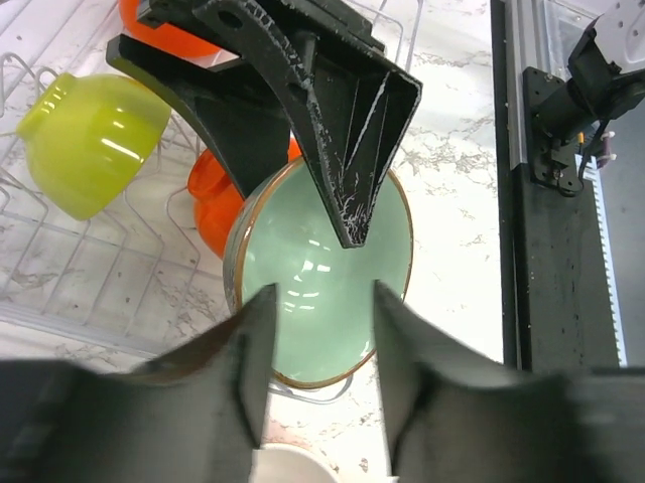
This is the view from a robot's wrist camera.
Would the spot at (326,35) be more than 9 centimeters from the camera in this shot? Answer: Yes.
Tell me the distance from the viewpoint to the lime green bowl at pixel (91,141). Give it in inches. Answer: 10 inches.
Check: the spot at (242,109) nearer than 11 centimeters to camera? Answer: No.
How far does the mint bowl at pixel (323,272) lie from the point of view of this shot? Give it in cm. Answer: 22 centimeters.
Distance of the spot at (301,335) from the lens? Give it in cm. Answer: 21 centimeters.
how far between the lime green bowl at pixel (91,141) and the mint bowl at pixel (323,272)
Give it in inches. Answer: 7 inches.
